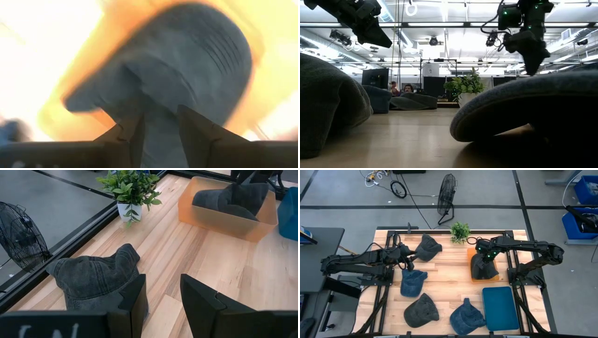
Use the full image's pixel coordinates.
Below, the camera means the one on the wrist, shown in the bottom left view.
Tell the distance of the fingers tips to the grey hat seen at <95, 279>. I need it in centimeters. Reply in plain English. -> The grey hat seen at <95, 279> sits 19.5cm from the gripper's fingertips.
